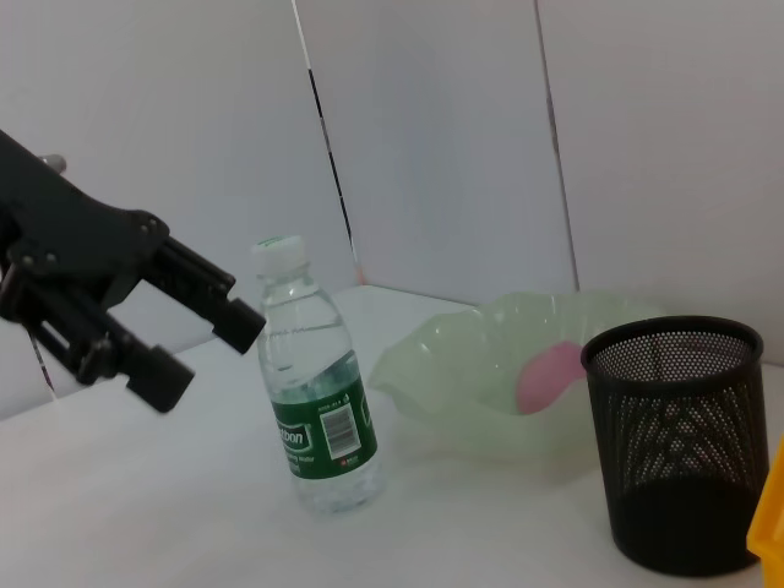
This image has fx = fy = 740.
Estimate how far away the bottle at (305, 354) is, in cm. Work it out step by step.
Actual size ≈ 17.7 cm
Opposite edges: (272, 239), (350, 509)
Size in the image = √((350 − 272)² + (509 − 239)²) = 281 px
Distance = focal length × actual size / size in the image = 740 × 17.7 / 281 = 46.6 cm
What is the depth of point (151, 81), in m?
0.84
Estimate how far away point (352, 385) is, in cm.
46.1
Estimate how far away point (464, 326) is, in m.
0.62
